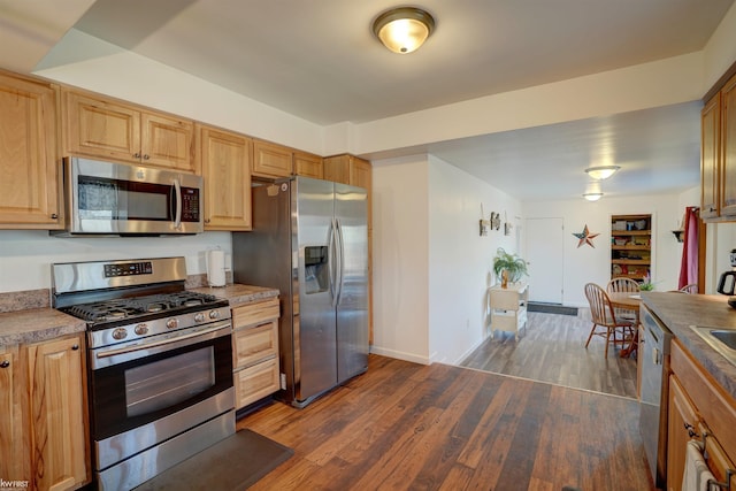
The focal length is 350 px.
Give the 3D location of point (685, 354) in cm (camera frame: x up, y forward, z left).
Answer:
(-47, 149, -137)

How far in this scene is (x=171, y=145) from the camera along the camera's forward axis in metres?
2.42

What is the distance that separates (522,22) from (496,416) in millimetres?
2555

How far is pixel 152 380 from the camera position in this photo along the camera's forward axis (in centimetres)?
199

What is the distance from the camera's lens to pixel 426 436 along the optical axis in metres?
2.32

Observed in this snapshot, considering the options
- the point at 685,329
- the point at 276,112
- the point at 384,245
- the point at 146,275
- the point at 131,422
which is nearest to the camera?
the point at 685,329

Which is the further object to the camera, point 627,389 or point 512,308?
point 512,308

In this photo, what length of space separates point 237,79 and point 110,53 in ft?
2.49

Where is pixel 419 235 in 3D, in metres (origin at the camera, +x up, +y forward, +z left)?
(0.11, 3.62, -0.53)

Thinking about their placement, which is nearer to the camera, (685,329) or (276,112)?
(685,329)

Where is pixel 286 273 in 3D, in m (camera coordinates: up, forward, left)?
(-0.21, 2.69, 0.63)

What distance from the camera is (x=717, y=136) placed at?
6.42 ft

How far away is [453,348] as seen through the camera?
4270 millimetres

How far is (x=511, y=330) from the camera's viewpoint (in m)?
5.41

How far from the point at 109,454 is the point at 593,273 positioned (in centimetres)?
864

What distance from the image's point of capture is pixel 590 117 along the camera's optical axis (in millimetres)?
2477

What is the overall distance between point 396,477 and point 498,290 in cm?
410

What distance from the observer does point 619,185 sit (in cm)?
591

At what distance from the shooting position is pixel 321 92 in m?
2.80

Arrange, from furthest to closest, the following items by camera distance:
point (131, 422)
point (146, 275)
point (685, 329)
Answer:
point (146, 275) → point (131, 422) → point (685, 329)

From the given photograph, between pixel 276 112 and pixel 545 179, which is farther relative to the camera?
pixel 545 179

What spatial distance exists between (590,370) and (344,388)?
2993 mm

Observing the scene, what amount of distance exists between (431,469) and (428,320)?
1.69 meters
